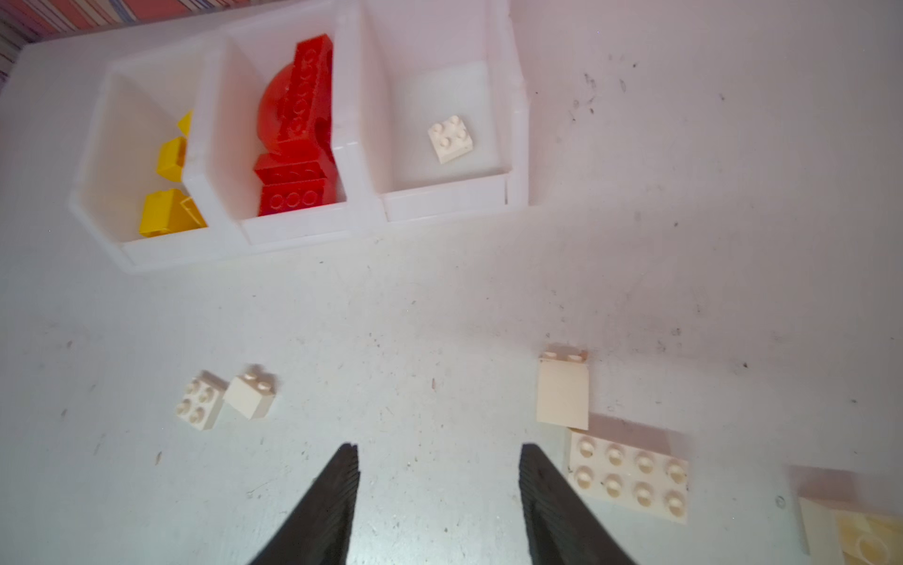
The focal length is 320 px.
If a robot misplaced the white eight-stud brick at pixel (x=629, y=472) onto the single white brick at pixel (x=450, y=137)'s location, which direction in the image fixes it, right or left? right
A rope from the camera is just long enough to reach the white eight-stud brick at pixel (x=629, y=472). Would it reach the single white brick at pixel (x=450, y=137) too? no
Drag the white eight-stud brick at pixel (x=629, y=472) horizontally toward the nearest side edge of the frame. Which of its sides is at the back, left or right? left
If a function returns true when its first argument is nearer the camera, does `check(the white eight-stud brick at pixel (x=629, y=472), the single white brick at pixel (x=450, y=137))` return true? yes
